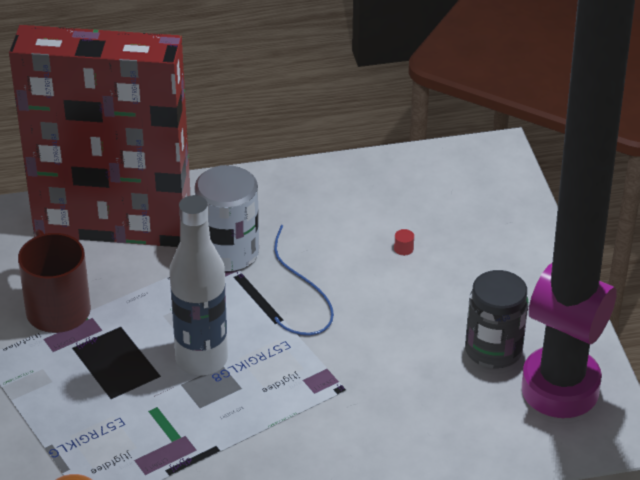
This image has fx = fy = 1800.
Tell me the distance from the viewpoint to pixel (500,418). Report lengths in metres. Just the number.
Answer: 1.98
closest to cam between pixel (129,21) and the bottle at (198,294)?
Answer: bottle at (198,294)
Say whether pixel (83,210) is located less than 1.4 metres from the camera that shot this.
Answer: No
Is the can at (231,213) more distant from the camera than 4 metres?
Answer: No
